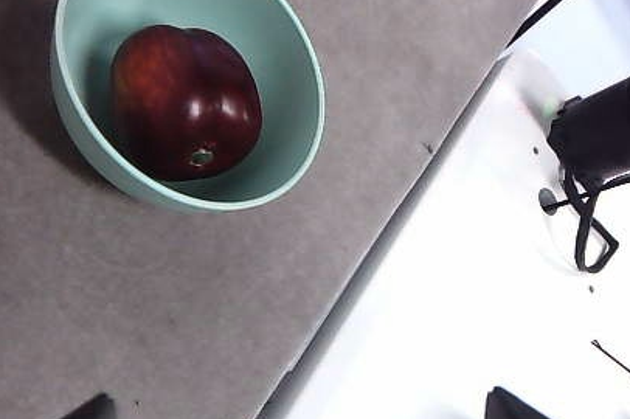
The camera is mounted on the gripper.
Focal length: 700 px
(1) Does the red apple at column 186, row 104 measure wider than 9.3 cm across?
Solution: No
